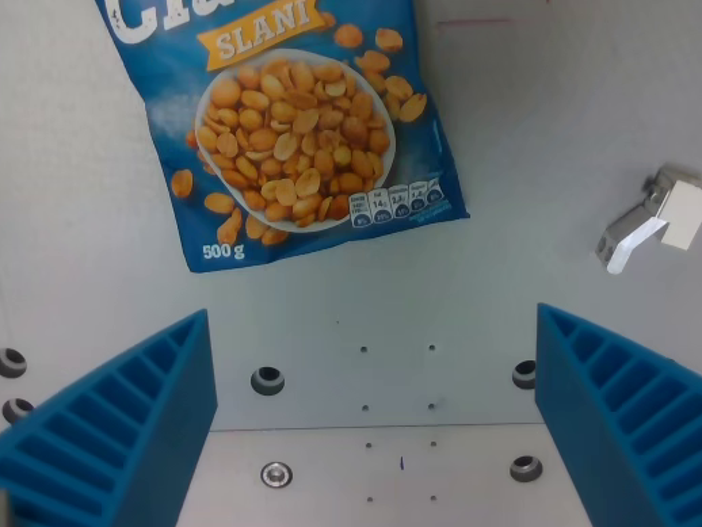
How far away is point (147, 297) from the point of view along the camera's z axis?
1.432ft

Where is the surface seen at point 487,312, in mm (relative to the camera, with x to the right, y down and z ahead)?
(73, 26, 439)

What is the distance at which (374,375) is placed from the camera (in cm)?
45.5

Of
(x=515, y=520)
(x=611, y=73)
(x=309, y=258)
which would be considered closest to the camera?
(x=611, y=73)

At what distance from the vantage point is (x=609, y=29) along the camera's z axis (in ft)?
1.243

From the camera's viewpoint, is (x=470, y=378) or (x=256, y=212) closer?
(x=256, y=212)

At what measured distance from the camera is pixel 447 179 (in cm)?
38.8

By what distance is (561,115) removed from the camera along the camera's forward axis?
1.298 ft

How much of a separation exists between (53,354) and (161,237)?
0.309 feet

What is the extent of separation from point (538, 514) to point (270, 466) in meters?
0.163

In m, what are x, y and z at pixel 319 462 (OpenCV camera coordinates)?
(-0.019, 0.116, 0.478)

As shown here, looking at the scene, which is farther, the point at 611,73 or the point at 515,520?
the point at 515,520

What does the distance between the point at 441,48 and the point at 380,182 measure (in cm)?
6.9

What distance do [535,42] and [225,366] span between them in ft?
0.767

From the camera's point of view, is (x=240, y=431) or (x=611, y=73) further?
(x=240, y=431)

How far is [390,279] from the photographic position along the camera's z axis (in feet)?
1.417

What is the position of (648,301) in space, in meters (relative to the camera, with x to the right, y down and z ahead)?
(0.159, 0.020, 0.436)

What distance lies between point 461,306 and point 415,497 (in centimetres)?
12.7

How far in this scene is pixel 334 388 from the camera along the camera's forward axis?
0.459 meters

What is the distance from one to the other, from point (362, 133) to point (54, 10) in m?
0.150

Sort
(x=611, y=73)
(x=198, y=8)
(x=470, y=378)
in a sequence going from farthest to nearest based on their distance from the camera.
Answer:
(x=470, y=378) → (x=611, y=73) → (x=198, y=8)

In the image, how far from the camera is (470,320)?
441mm

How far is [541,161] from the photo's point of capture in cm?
40.5
